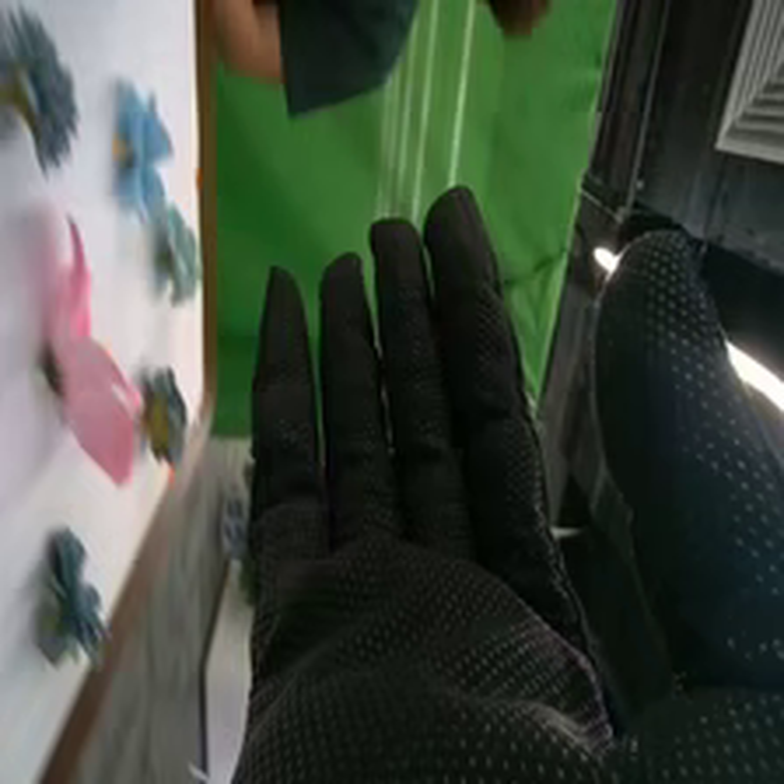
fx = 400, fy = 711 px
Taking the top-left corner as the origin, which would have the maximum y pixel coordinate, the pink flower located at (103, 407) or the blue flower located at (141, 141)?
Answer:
The pink flower
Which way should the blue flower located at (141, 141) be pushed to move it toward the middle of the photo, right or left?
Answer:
Right
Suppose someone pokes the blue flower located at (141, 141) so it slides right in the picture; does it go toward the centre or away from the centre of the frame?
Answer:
Toward the centre
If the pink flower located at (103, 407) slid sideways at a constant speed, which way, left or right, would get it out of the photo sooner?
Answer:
Left
